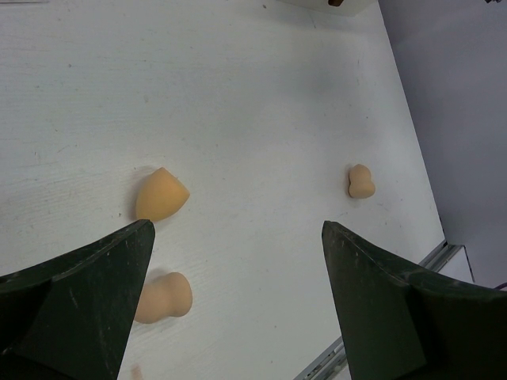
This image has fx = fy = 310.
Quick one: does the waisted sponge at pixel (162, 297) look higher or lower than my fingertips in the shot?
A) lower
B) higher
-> A) lower
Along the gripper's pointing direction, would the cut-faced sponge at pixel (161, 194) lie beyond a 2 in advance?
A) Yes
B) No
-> A) Yes
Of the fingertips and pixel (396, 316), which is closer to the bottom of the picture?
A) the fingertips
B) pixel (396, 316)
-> B) pixel (396, 316)
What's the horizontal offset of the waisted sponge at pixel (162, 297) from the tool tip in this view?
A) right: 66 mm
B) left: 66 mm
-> B) left: 66 mm
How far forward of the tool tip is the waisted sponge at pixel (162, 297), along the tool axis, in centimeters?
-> 1.4 cm
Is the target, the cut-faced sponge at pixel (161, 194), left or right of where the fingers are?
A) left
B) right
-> A) left
